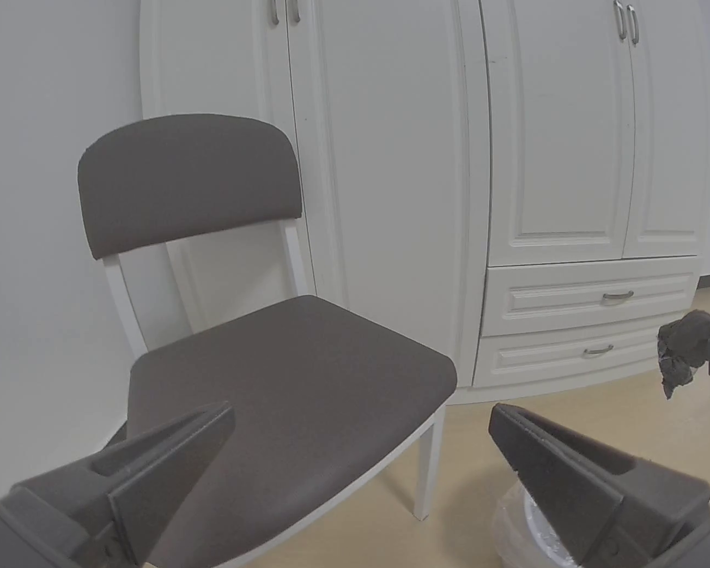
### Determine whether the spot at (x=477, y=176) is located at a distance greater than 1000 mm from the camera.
no

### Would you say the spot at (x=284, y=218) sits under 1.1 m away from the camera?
yes

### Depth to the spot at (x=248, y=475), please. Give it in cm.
21.7

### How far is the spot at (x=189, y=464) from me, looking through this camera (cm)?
6.8

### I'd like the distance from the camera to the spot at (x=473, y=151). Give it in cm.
51.4

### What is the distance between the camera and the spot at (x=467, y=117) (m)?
0.488

